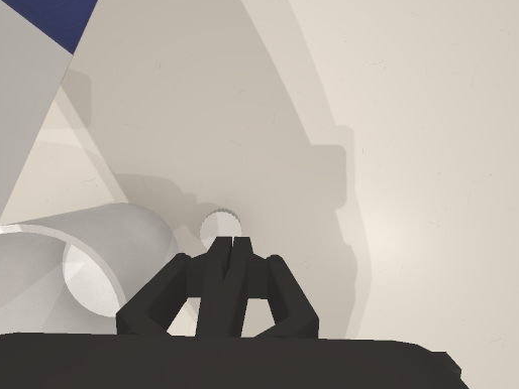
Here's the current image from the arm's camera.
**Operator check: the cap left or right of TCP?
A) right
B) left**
B

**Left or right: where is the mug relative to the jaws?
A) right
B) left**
B

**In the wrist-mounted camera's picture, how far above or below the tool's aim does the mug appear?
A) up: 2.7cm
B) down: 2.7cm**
B

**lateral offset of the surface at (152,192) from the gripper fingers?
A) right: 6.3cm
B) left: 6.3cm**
B

